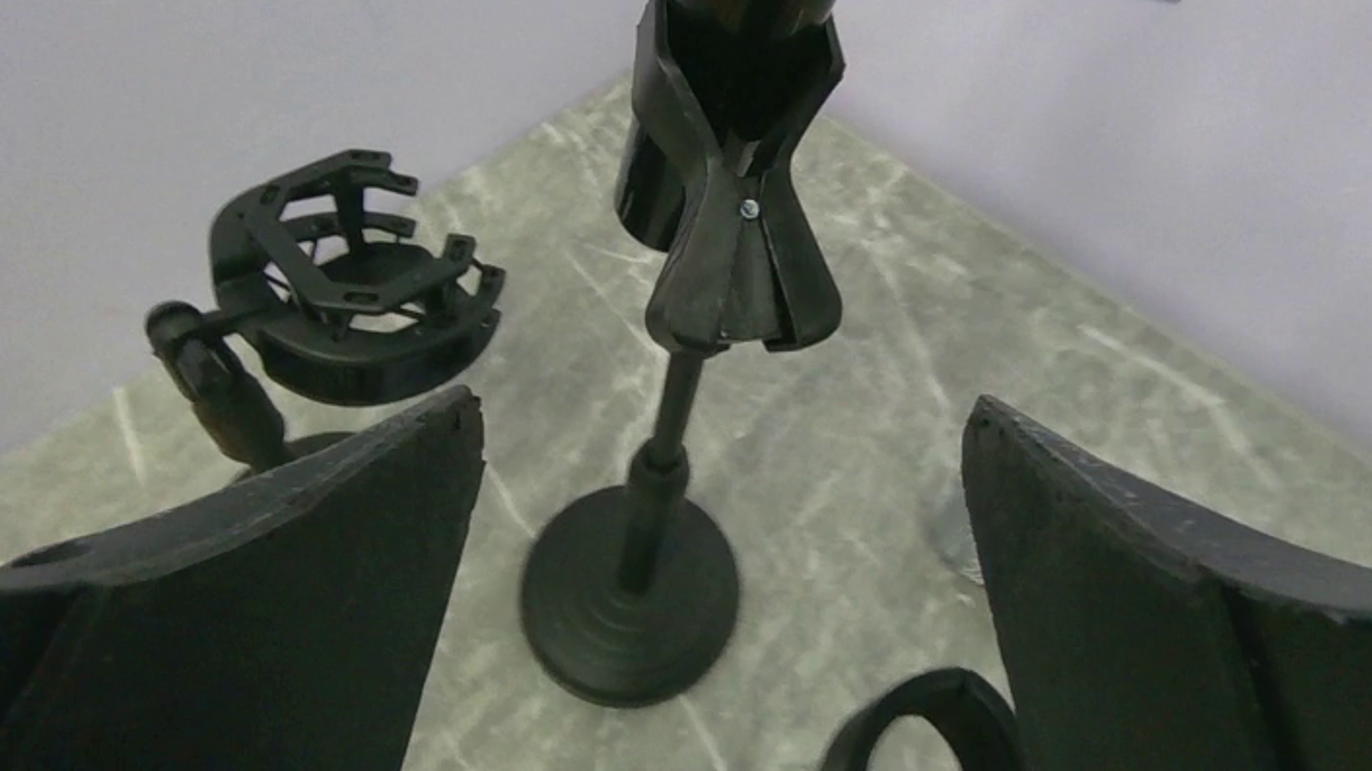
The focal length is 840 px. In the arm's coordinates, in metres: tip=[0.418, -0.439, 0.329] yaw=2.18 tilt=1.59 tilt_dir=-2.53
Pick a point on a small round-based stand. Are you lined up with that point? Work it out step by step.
Small round-based stand: pixel (628, 597)
Going straight down, the gripper lands: below the image
Error right in the image: about -0.020 m
Error up in the image: about 0.074 m
Image right, in the arm's axes = (cos(yaw), sin(yaw)) = (cos(2.18), sin(2.18)) = (-0.572, 0.820)
Image up, in the arm's axes = (-sin(yaw), cos(yaw)) = (-0.820, -0.572)
Move = error right * image right + error up * image up = -0.020 * (-0.572, 0.820) + 0.074 * (-0.820, -0.572) = (-0.049, -0.059) m
New position = tip + move = (0.418, -0.439) + (-0.049, -0.059) = (0.369, -0.498) m
Length of the move = sqrt((-0.049)^2 + (-0.059)^2) = 0.077 m
Lined up (within 0.02 m)? 0.077 >= 0.02, so no
